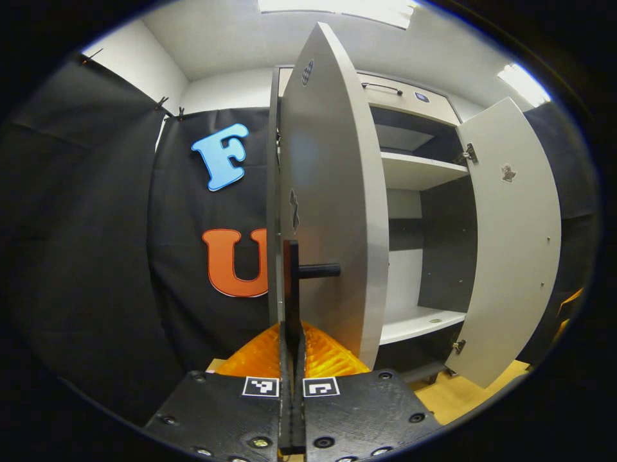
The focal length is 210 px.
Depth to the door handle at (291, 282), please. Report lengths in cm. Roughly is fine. 12 centimetres
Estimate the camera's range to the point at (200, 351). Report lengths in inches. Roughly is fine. 28 inches
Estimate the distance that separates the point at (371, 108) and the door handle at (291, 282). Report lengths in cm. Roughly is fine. 48 centimetres
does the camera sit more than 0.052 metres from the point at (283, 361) yes
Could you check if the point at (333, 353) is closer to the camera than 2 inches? no
